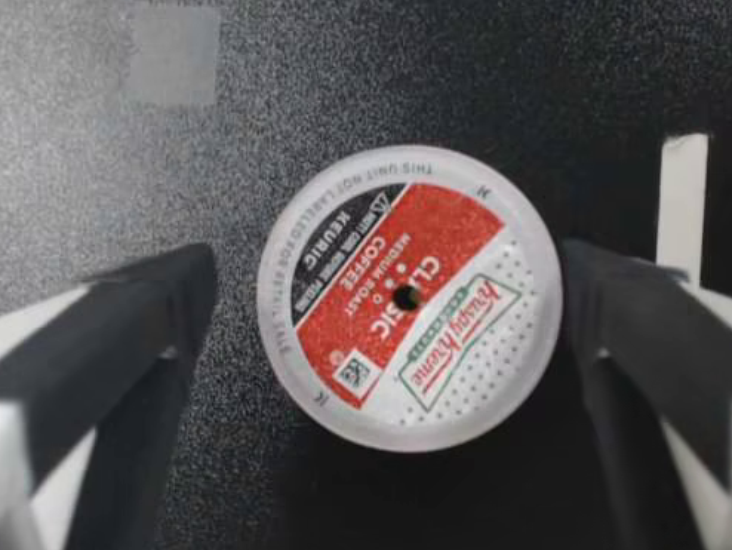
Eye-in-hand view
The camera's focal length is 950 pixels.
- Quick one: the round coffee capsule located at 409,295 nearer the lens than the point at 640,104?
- Yes.
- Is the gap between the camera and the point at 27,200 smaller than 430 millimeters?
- Yes.
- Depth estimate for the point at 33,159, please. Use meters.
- 0.198 meters.
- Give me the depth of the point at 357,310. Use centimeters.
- 15.7 centimeters.
